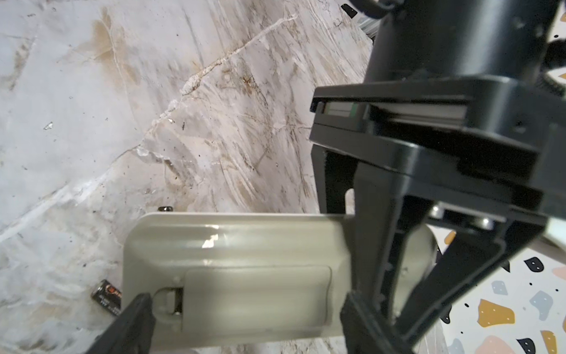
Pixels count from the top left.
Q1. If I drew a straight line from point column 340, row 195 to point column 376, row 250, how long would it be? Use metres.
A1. 0.041 m.

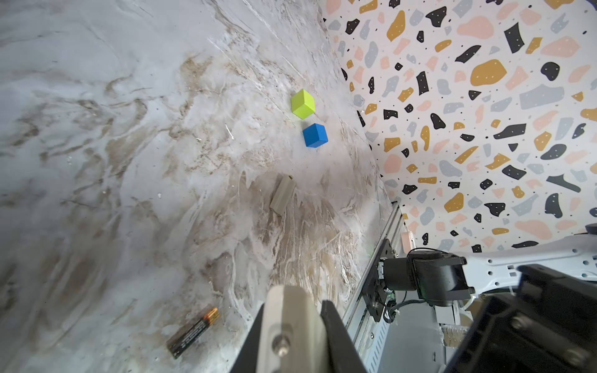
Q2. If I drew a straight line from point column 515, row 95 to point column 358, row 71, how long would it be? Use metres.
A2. 0.387 m.

